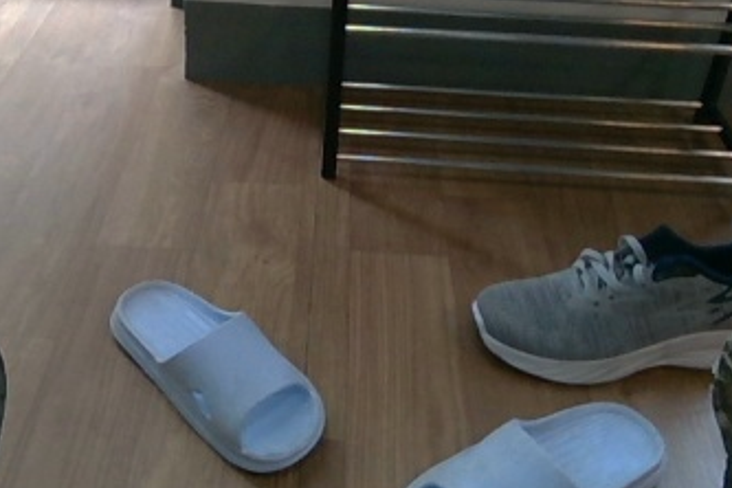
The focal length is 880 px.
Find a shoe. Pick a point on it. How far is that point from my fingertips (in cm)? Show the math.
Where the fingertips would meet: at (348, 360), depth: about 10.2 cm
Shoe: at (651, 304), depth: about 74.1 cm
Ahead = object depth - fingertip depth = 74.1 - 10.2 = 63.9 cm
Right of the fingertips: about 31.3 cm
Down from the fingertips: about 8.8 cm
Distance = sqrt(ahead^2 + right^2 + down^2) = sqrt(63.9^2 + 31.3^2 + 8.8^2) = 71.7 cm
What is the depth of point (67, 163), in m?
1.062
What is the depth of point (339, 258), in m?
0.896
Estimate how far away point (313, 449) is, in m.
0.704
